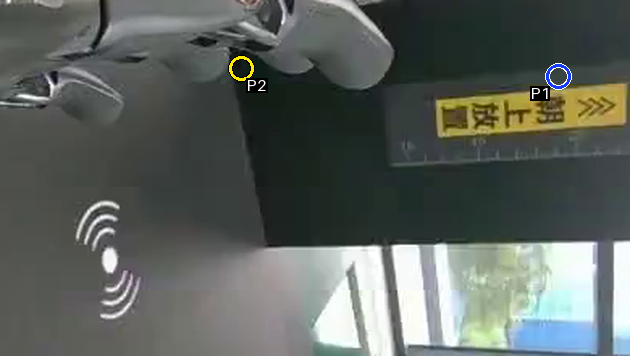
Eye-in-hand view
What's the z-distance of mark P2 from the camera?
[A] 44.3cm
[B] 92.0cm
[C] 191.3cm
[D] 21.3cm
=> A
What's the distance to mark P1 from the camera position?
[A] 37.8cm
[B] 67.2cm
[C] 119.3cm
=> A
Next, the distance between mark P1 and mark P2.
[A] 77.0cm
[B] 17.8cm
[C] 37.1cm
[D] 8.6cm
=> B
